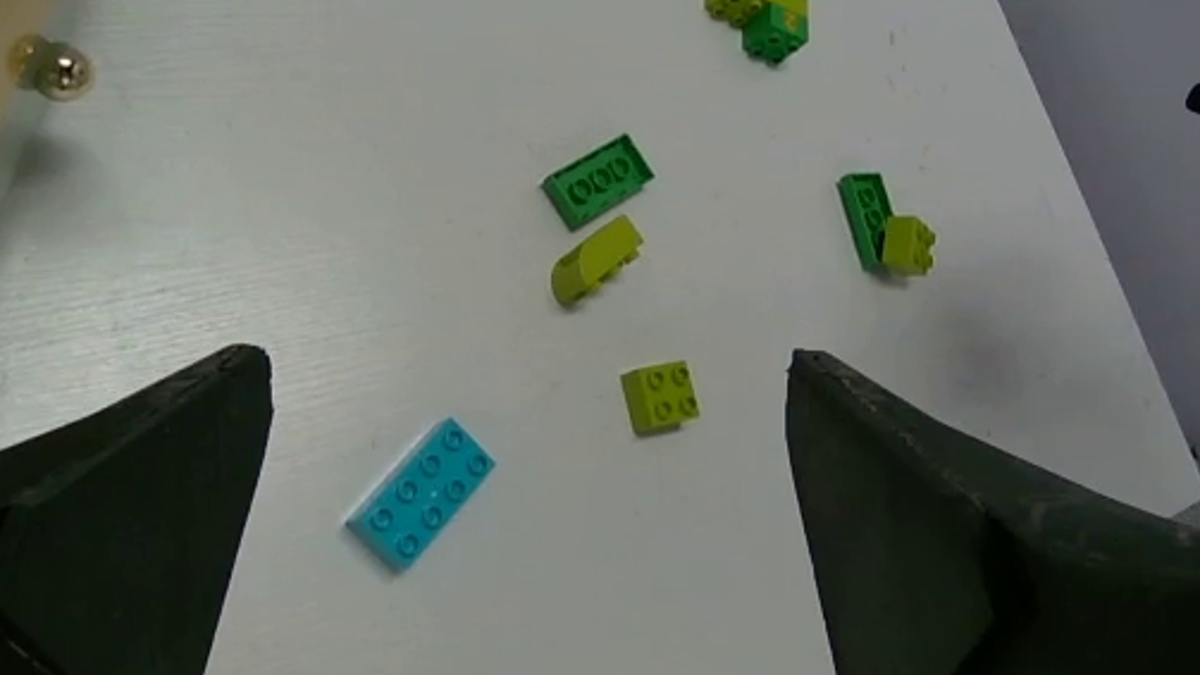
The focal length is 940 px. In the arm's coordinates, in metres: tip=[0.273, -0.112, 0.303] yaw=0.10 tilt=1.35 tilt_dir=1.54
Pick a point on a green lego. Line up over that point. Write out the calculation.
Green lego: pixel (609, 172)
Spot straight below the gripper: (203, 561)
Offset right in the picture ~ 0.185 m
Offset up in the picture ~ 0.223 m
Picture right, in the arm's axes = (cos(yaw), sin(yaw)) = (cos(0.10), sin(0.10)) = (0.995, 0.100)
Picture up, in the arm's axes = (-sin(yaw), cos(yaw)) = (-0.100, 0.995)
Move = offset right * picture right + offset up * picture up = 0.185 * (0.995, 0.100) + 0.223 * (-0.100, 0.995) = (0.162, 0.240) m
New position = tip + move = (0.273, -0.112) + (0.162, 0.240) = (0.435, 0.128) m
Length of the move = sqrt(0.162**2 + 0.240**2) = 0.290 m
Lined up before moving (within 0.02 m)? 0.290 >= 0.02, so no
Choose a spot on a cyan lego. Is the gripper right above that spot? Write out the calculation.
Cyan lego: pixel (440, 475)
Spot straight below the gripper: (203, 561)
Offset right in the picture ~ 0.094 m
Offset up in the picture ~ 0.041 m
Picture right, in the arm's axes = (cos(yaw), sin(yaw)) = (cos(0.10), sin(0.10)) = (0.995, 0.100)
Picture up, in the arm's axes = (-sin(yaw), cos(yaw)) = (-0.100, 0.995)
Move = offset right * picture right + offset up * picture up = 0.094 * (0.995, 0.100) + 0.041 * (-0.100, 0.995) = (0.089, 0.050) m
New position = tip + move = (0.273, -0.112) + (0.089, 0.050) = (0.362, -0.062) m
Length of the move = sqrt(0.089**2 + 0.050**2) = 0.102 m
Lined up (within 0.02 m)? 0.102 >= 0.02, so no
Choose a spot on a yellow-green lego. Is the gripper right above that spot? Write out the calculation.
Yellow-green lego: pixel (614, 244)
Spot straight below the gripper: (203, 561)
Offset right in the picture ~ 0.177 m
Offset up in the picture ~ 0.168 m
Picture right, in the arm's axes = (cos(yaw), sin(yaw)) = (cos(0.10), sin(0.10)) = (0.995, 0.100)
Picture up, in the arm's axes = (-sin(yaw), cos(yaw)) = (-0.100, 0.995)
Move = offset right * picture right + offset up * picture up = 0.177 * (0.995, 0.100) + 0.168 * (-0.100, 0.995) = (0.159, 0.185) m
New position = tip + move = (0.273, -0.112) + (0.159, 0.185) = (0.432, 0.073) m
Length of the move = sqrt(0.159**2 + 0.185**2) = 0.244 m
Lined up (within 0.02 m)? 0.244 >= 0.02, so no
